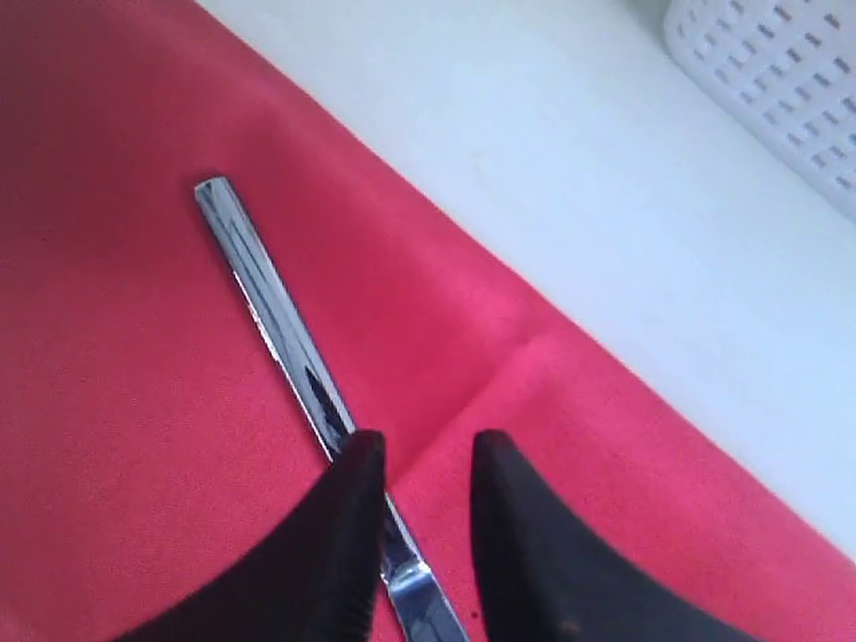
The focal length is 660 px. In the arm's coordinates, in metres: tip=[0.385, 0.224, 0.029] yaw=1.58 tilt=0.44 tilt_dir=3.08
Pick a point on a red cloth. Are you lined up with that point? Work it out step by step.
Red cloth: pixel (158, 447)
Where the gripper would land: (422, 444)
Error right in the picture ≈ -0.063 m
Error up in the picture ≈ 0.000 m
Picture right, in the arm's axes = (cos(yaw), sin(yaw)) = (cos(1.58), sin(1.58)) = (-0.009, 1.000)
Picture up, in the arm's axes = (-sin(yaw), cos(yaw)) = (-1.000, -0.009)
Move = error right × picture right + error up × picture up = -0.063 × (-0.009, 1.000) + 0.000 × (-1.000, -0.009) = (0.001, -0.063) m
Goal = tip + move = (0.385, 0.224) + (0.001, -0.063) = (0.386, 0.161) m
Length of the move = √(0.001² + (-0.063)²) = 0.063 m
Lined up (within 0.02 m)? 0.063 ≥ 0.02, so no
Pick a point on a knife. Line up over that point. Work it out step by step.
Knife: pixel (425, 615)
Where the gripper would land: (422, 444)
Error right in the picture ≈ 0.002 m
Error up in the picture ≈ -0.039 m
Picture right, in the arm's axes = (cos(yaw), sin(yaw)) = (cos(1.58), sin(1.58)) = (-0.009, 1.000)
Picture up, in the arm's axes = (-sin(yaw), cos(yaw)) = (-1.000, -0.009)
Move = error right × picture right + error up × picture up = 0.002 × (-0.009, 1.000) + (-0.039) × (-1.000, -0.009) = (0.039, 0.002) m
Goal = tip + move = (0.385, 0.224) + (0.039, 0.002) = (0.424, 0.226) m
Length of the move = √(0.039² + 0.002²) = 0.039 m
Lined up before the move (within 0.02 m)? 0.039 ≥ 0.02, so no
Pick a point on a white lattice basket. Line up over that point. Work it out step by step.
White lattice basket: pixel (773, 60)
Where the gripper would land: (422, 444)
Error right in the picture ≈ 0.083 m
Error up in the picture ≈ 0.094 m
Picture right, in the arm's axes = (cos(yaw), sin(yaw)) = (cos(1.58), sin(1.58)) = (-0.009, 1.000)
Picture up, in the arm's axes = (-sin(yaw), cos(yaw)) = (-1.000, -0.009)
Move = error right × picture right + error up × picture up = 0.083 × (-0.009, 1.000) + 0.094 × (-1.000, -0.009) = (-0.095, 0.082) m
Goal = tip + move = (0.385, 0.224) + (-0.095, 0.082) = (0.290, 0.306) m
Length of the move = √((-0.095)² + 0.082²) = 0.125 m
Lined up before the move (within 0.02 m)? 0.125 ≥ 0.02, so no
